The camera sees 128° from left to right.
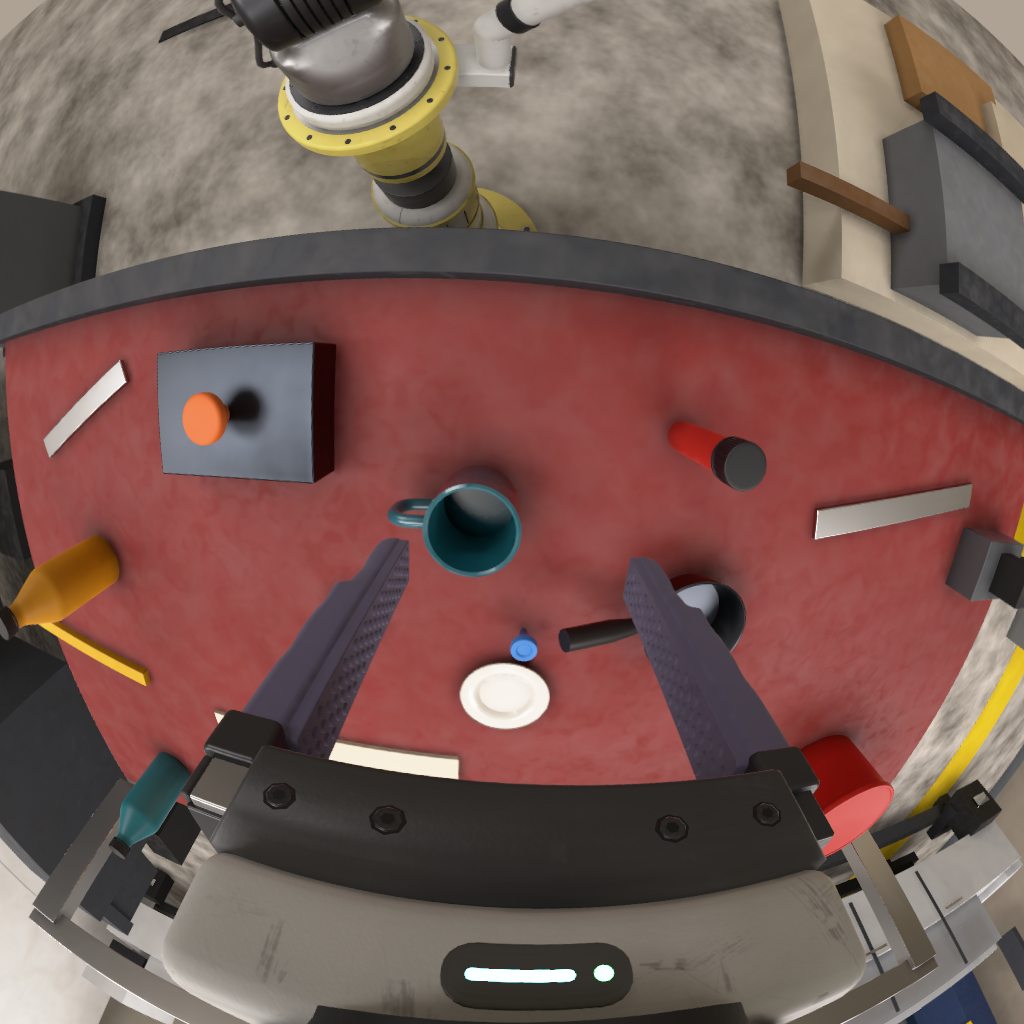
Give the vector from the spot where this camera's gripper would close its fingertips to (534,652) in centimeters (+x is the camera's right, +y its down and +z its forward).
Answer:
(1.9, 11.5, 26.0)

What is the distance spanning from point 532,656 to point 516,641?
0.92 inches

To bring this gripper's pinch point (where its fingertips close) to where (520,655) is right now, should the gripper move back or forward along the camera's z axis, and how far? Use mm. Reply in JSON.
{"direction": "forward", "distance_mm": 262}

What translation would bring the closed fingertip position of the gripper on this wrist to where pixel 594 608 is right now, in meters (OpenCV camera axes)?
(0.082, 0.077, 0.288)

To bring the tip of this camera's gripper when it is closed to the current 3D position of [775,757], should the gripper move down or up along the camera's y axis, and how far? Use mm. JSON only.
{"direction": "down", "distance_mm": 25}

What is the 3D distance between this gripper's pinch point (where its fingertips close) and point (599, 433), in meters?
0.26

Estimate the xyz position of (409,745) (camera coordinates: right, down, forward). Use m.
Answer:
(-0.131, 0.298, 0.522)

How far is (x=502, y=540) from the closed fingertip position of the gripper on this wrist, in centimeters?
22.8

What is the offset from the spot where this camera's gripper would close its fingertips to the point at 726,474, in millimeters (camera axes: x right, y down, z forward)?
(138, -46, 108)

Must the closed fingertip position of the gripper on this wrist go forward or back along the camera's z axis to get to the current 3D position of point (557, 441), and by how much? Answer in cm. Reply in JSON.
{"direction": "forward", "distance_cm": 23.5}

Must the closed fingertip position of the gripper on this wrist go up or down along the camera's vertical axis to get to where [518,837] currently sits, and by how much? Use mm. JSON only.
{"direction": "down", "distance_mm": 19}

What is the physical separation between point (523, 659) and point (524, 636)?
24 millimetres

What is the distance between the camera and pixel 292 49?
0.18 metres

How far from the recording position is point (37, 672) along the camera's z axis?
0.87 meters

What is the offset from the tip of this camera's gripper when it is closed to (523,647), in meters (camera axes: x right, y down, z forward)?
(0.009, 0.109, 0.260)

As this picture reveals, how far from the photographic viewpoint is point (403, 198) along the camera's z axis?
0.50 metres

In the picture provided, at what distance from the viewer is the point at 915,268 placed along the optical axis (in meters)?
0.75

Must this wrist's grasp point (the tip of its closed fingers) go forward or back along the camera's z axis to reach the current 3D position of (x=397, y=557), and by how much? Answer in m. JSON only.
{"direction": "back", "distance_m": 0.019}

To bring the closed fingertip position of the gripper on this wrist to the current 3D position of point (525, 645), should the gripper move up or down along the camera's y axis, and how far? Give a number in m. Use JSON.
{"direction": "down", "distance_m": 0.107}

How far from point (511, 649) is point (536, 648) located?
0.02 meters
